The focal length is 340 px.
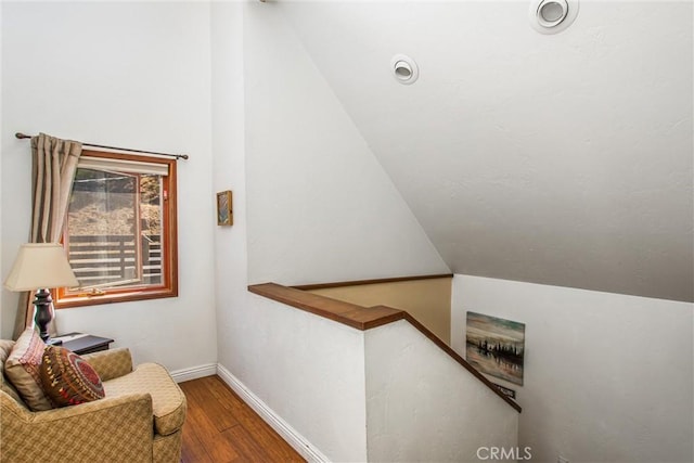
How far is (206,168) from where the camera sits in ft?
10.3

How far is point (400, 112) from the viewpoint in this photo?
2.67m

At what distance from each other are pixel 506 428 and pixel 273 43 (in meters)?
3.49

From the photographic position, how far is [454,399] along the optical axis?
2.03m

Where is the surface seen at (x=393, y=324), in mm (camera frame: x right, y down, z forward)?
(225, 455, 1663)

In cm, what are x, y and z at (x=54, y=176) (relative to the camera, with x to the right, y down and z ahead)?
(-209, -40, 244)

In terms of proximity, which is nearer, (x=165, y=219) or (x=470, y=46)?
(x=470, y=46)

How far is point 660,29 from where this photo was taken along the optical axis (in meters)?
1.49

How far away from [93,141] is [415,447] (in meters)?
3.08

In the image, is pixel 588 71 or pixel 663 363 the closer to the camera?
pixel 588 71

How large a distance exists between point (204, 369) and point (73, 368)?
1673mm

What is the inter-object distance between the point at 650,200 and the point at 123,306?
12.6ft

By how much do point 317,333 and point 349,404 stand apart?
40cm

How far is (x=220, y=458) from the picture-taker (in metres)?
2.04

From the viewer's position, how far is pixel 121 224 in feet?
9.39

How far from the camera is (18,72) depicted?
240cm

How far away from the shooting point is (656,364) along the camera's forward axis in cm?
262

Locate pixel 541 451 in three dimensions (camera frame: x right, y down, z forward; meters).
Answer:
(1.91, 2.16, 3.34)

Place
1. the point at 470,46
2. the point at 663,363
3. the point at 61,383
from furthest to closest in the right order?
the point at 663,363, the point at 470,46, the point at 61,383

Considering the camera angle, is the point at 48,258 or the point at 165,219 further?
the point at 165,219

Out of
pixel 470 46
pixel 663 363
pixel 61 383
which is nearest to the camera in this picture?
pixel 61 383

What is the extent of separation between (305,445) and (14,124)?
2.93 metres

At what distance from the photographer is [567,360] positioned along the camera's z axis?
3135 millimetres
